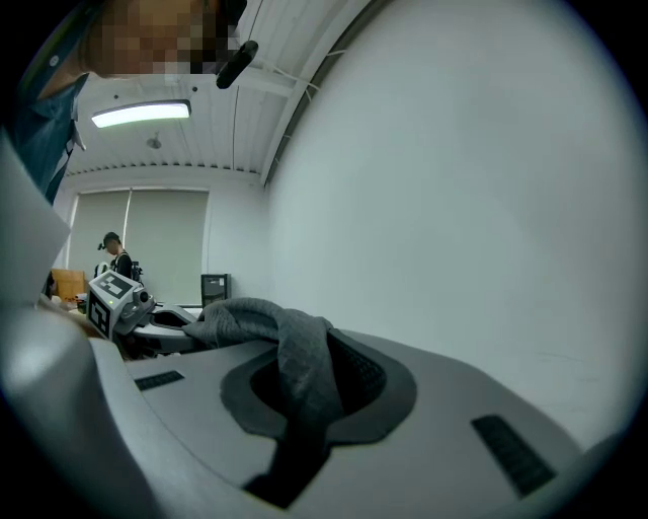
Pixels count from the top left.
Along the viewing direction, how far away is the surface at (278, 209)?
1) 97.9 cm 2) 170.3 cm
2) 170.3 cm
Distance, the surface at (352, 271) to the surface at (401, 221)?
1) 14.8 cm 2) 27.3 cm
2) 27.3 cm
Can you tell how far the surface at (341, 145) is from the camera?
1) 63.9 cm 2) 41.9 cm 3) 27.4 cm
1) 63.9 cm
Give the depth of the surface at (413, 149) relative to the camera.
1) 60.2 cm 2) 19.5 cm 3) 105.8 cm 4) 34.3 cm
4) 34.3 cm
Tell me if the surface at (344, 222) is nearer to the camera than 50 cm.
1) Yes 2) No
2) No
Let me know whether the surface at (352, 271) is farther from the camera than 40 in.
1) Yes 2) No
2) No
